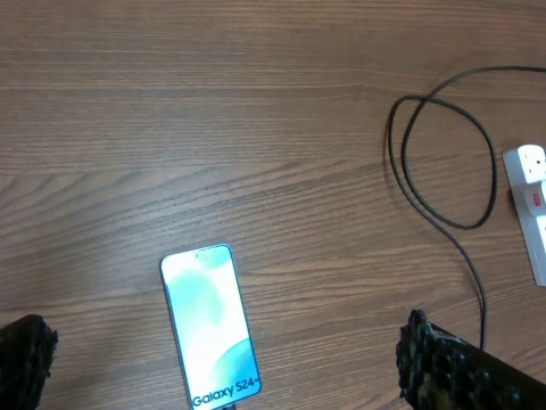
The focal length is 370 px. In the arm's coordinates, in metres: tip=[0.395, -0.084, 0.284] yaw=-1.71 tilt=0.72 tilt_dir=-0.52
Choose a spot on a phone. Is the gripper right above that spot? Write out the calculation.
Phone: pixel (198, 271)
Spot straight below the gripper: (137, 294)
Error right in the image ≈ 0.059 m
Error up in the image ≈ 0.024 m
Image right, in the arm's axes = (cos(yaw), sin(yaw)) = (cos(-1.71), sin(-1.71)) = (-0.139, -0.990)
Image up, in the arm's axes = (-sin(yaw), cos(yaw)) = (0.990, -0.139)
Move = error right * image right + error up * image up = 0.059 * (-0.139, -0.990) + 0.024 * (0.990, -0.139) = (0.016, -0.062) m
New position = tip + move = (0.395, -0.084) + (0.016, -0.062) = (0.411, -0.146) m
Length of the move = sqrt(0.016^2 + (-0.062)^2) = 0.064 m
Lined up (within 0.02 m)? 0.064 >= 0.02, so no
